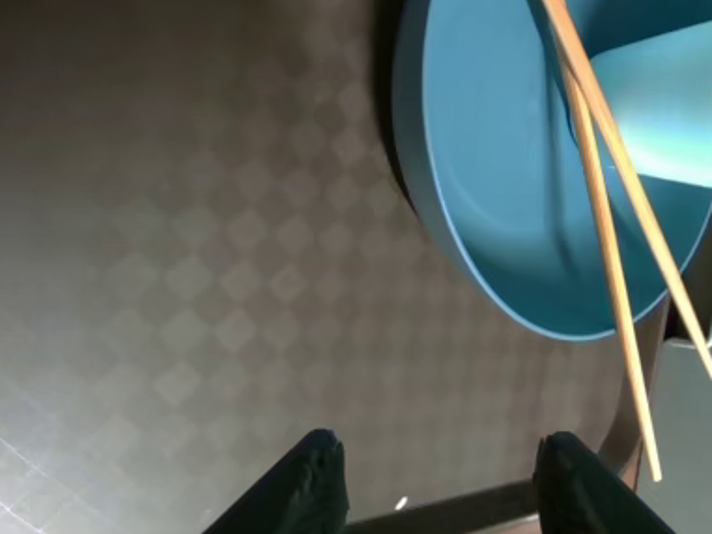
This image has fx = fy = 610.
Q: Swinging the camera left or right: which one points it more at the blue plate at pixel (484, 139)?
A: right
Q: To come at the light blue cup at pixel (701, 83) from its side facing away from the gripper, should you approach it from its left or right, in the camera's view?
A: right
